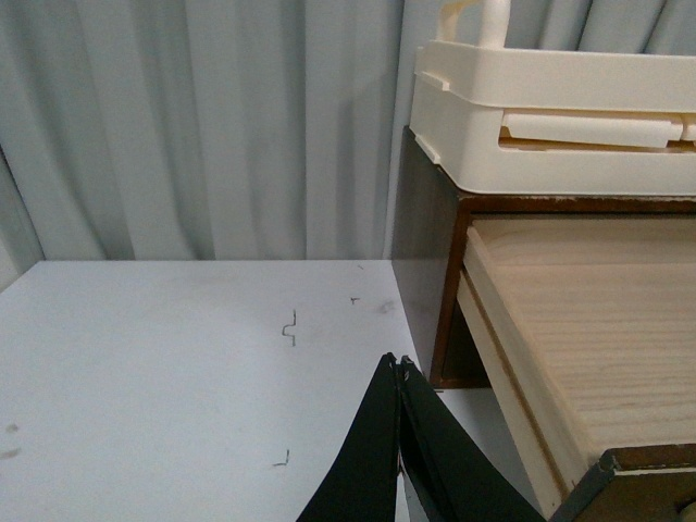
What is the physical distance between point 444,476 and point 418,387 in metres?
0.02

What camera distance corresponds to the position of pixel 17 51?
1.658 ft

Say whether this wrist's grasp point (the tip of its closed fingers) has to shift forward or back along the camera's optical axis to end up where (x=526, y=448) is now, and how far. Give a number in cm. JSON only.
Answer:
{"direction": "forward", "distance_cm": 14.3}

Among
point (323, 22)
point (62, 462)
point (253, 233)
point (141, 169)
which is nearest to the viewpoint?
point (62, 462)

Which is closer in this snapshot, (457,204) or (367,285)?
(457,204)

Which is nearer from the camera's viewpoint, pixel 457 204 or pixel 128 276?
pixel 457 204

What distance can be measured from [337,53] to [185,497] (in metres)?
0.49

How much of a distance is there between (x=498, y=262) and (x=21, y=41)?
58.8 cm

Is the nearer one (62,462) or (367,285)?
(62,462)

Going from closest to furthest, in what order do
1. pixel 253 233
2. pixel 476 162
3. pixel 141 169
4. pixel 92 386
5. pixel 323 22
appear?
pixel 476 162 < pixel 92 386 < pixel 323 22 < pixel 141 169 < pixel 253 233

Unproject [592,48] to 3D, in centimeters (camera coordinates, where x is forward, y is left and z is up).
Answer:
(54.4, -30.9, 27.7)

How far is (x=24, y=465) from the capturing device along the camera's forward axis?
1.212 feet

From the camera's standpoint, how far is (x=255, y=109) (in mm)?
560

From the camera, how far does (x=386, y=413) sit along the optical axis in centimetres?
7.8

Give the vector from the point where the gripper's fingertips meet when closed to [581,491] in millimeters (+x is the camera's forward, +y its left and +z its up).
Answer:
(87, -94, -77)

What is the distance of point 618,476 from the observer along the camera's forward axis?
17.0cm

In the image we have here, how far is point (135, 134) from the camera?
0.56 metres

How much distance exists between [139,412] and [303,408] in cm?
16.0

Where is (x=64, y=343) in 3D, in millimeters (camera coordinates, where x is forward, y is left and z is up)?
(508, 334, -90)

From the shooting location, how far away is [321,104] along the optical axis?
556 millimetres

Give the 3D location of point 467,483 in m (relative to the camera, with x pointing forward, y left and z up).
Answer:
(0.063, -0.017, -0.032)

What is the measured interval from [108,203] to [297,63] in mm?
339

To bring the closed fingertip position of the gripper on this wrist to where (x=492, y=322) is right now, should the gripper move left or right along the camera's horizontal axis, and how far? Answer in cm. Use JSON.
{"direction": "right", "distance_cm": 9.0}

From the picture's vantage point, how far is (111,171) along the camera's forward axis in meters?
0.60

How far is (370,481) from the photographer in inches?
2.49

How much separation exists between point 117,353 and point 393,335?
32.0cm

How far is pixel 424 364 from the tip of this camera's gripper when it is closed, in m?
0.37
